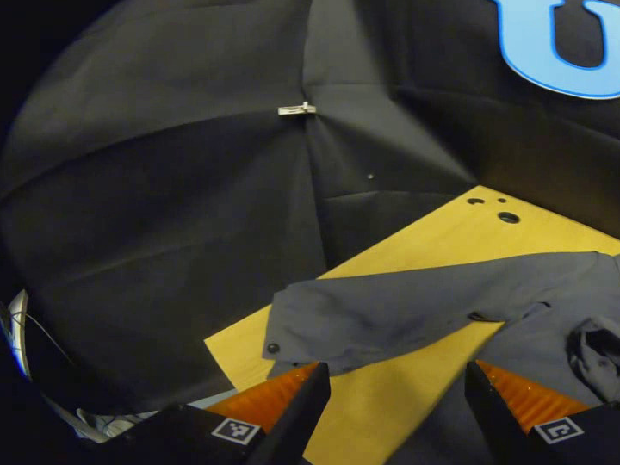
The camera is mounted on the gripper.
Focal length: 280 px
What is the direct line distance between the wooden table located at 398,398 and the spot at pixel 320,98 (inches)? ~28 in
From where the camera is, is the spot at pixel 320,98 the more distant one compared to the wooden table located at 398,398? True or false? True
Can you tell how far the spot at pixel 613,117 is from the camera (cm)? I'd estimate 22 cm.
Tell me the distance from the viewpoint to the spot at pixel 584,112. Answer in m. It's about 0.27 m away.
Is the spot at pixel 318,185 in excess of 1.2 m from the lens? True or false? False
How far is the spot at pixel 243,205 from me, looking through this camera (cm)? It's 66 cm away.
